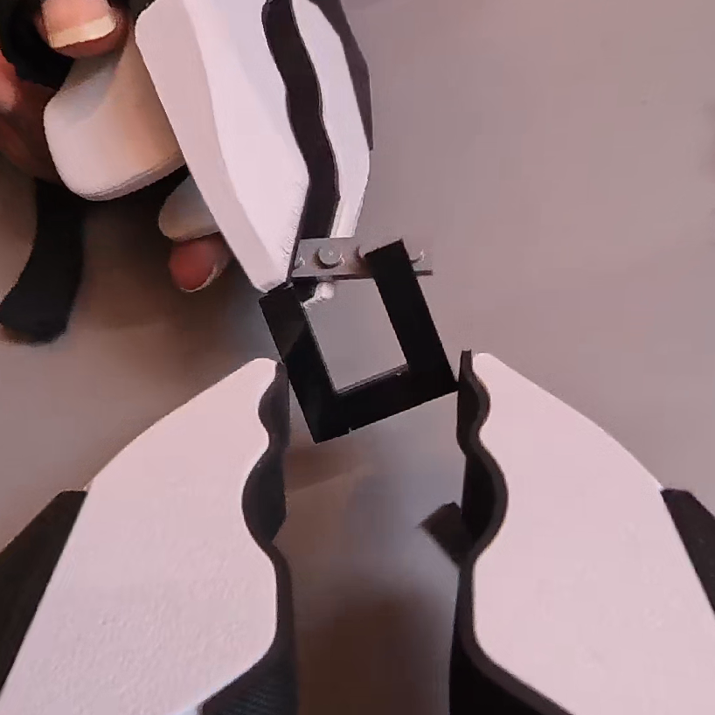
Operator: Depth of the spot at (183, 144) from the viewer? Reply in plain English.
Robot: Approximately 13.6 centimetres.
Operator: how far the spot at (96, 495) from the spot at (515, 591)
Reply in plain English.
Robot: Roughly 5.5 centimetres in a straight line.
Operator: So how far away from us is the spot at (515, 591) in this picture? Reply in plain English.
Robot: The spot at (515, 591) sits about 7.6 centimetres away.
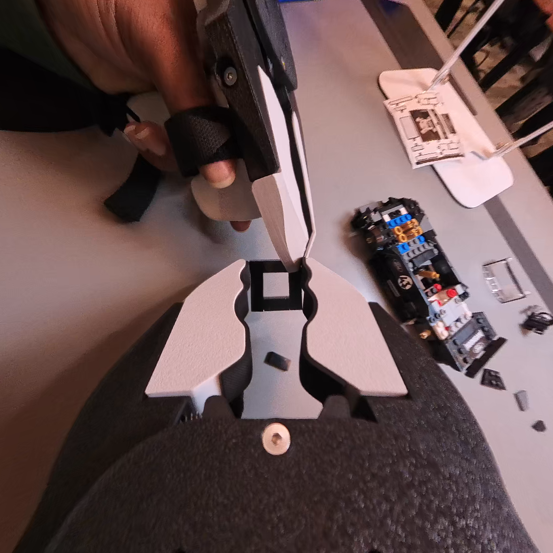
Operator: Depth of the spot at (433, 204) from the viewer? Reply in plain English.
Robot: Approximately 28.1 centimetres.
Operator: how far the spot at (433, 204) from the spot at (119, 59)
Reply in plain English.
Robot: Roughly 31.5 centimetres in a straight line.
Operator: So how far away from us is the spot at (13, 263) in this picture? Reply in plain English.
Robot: The spot at (13, 263) sits about 13.5 centimetres away.
